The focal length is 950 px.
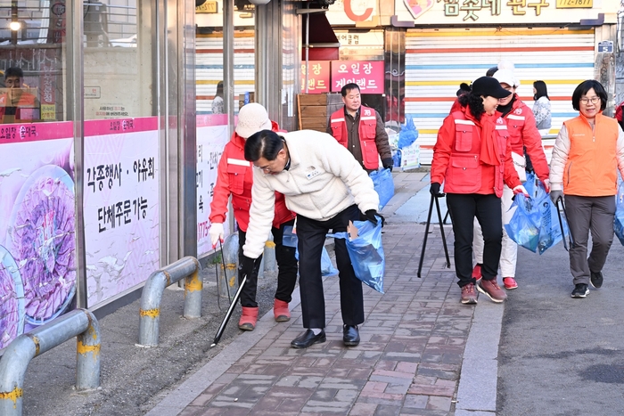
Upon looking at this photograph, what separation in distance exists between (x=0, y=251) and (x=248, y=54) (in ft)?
17.7

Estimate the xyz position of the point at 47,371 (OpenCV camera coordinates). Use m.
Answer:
(-1.58, 0.97, 5.70)

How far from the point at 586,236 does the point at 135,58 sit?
4041 mm

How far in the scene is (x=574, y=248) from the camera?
26.5 feet

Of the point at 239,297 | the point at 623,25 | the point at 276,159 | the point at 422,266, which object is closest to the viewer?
the point at 276,159

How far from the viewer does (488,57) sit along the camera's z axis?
2073 centimetres

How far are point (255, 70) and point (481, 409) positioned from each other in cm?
659

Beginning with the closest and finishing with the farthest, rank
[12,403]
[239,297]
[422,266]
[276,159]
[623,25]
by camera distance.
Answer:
[12,403], [276,159], [239,297], [422,266], [623,25]

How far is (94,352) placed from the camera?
17.3ft

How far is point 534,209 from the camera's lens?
8.10 m

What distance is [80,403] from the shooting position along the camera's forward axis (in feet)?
16.8

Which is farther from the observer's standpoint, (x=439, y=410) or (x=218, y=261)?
(x=218, y=261)

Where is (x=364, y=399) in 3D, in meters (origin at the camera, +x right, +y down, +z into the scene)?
(0.28, 1.05, 5.21)

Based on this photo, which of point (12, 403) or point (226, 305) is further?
point (226, 305)

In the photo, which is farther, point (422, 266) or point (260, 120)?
point (422, 266)

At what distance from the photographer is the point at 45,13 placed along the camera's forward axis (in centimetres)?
618

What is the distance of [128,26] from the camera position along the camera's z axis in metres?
7.70

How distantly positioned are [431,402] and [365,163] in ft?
19.0

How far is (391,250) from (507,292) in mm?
2332

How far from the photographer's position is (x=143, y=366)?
583 cm

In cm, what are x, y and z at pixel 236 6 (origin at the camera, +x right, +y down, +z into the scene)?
(-79, -212, 1005)

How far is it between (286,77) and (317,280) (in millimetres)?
5636

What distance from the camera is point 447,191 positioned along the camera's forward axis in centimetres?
761
